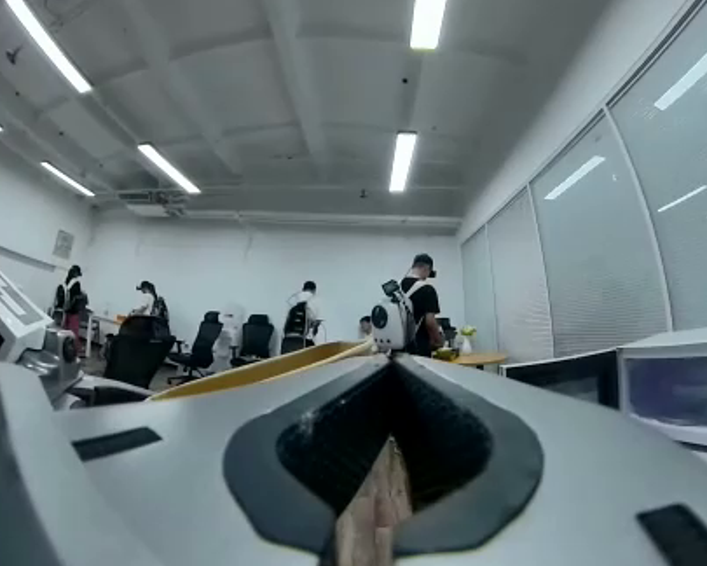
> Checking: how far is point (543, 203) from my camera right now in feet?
roughly 5.9 feet
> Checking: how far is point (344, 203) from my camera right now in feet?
roughly 13.8 feet
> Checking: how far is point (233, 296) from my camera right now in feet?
roughly 14.0 feet
